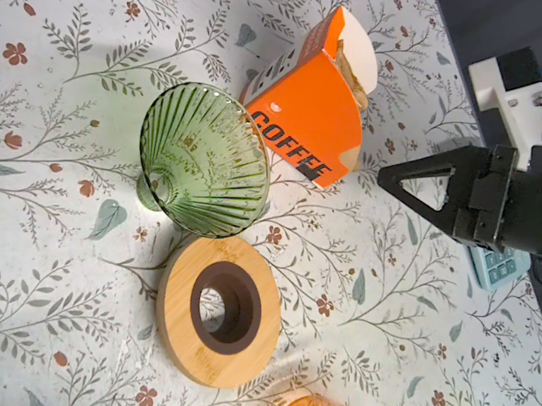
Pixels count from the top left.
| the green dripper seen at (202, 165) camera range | 34.9 cm |
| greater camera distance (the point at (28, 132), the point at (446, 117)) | the point at (446, 117) |
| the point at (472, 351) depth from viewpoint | 55.8 cm |
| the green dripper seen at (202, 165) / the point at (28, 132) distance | 12.2 cm |
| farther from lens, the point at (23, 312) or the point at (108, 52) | the point at (108, 52) |
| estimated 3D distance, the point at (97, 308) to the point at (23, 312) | 4.7 cm |
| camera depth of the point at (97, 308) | 31.0 cm |
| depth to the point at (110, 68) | 35.4 cm |
